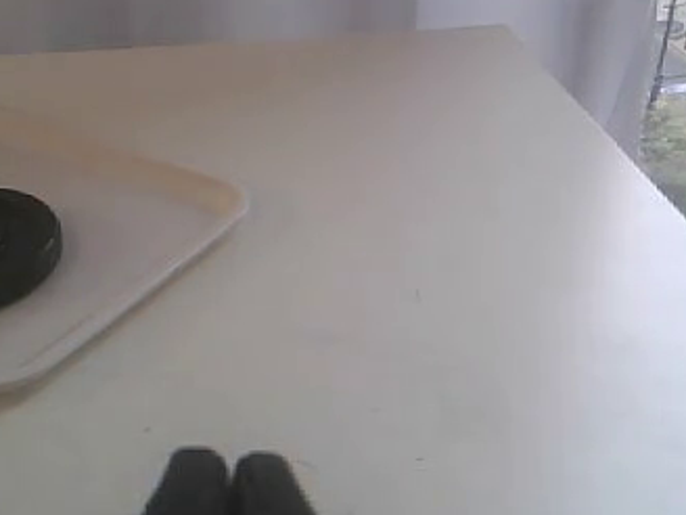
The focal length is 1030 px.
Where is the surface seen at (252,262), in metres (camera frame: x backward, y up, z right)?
(-0.478, -0.002, -0.042)

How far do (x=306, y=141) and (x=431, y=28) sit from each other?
0.817ft

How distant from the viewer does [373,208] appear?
522 millimetres

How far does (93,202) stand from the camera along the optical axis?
1.719 ft

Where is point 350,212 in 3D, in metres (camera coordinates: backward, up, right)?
(-0.518, 0.023, 0.004)

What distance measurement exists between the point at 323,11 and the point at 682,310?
40.6 cm

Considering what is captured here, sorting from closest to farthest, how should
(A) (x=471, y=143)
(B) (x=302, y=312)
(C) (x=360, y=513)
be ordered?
(C) (x=360, y=513), (B) (x=302, y=312), (A) (x=471, y=143)

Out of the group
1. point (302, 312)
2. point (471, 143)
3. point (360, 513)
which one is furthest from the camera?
point (471, 143)

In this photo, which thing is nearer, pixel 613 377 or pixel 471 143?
pixel 613 377

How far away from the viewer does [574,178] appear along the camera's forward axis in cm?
54.9

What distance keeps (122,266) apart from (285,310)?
8.4 cm

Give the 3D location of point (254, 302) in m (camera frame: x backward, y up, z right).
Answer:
(-0.450, -0.020, -0.039)

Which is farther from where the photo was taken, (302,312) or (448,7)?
(448,7)

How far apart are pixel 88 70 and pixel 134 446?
0.374m

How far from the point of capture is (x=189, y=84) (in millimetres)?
655

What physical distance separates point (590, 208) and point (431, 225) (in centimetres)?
8.0

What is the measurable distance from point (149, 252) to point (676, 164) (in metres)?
1.550

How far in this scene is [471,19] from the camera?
79.6 centimetres

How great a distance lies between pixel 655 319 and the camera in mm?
446

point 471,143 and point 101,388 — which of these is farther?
point 471,143

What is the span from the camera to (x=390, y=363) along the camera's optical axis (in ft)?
1.370

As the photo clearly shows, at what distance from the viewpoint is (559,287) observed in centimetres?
46.4

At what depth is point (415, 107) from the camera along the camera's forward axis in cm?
62.3
